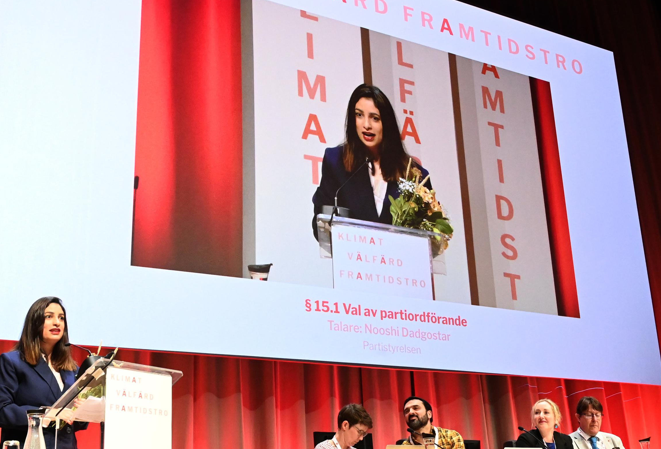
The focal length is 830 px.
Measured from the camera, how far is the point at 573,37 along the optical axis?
7.74 m

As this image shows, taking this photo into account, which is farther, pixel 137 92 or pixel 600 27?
pixel 600 27

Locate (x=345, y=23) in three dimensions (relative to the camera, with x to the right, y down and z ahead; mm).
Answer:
(102, -1396, 5799)

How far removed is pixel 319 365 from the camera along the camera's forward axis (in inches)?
225

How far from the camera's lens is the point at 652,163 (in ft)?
25.6

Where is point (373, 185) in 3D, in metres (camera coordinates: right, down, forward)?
(0.27, -0.25, 5.42)

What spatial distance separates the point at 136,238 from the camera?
177 inches

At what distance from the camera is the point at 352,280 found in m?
5.06

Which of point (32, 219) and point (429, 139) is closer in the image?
point (32, 219)

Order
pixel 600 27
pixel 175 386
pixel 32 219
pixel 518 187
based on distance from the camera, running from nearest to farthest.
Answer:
1. pixel 32 219
2. pixel 175 386
3. pixel 518 187
4. pixel 600 27

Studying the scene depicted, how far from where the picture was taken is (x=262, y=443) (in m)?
5.39

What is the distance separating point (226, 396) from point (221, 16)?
2.42 m

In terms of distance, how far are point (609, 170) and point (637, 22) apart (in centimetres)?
237

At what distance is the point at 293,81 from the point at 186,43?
0.74 metres

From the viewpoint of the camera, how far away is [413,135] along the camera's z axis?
581cm

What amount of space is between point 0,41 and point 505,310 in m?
3.58

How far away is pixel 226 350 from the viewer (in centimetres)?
452

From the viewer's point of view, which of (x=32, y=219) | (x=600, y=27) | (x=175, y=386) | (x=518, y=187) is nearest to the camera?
(x=32, y=219)

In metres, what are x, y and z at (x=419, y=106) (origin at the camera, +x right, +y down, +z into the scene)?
(0.63, -0.84, 5.94)

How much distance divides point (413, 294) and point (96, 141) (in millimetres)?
2157

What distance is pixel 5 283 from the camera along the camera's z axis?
399cm

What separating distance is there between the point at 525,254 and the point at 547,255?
212 mm

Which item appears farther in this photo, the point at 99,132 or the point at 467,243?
the point at 467,243
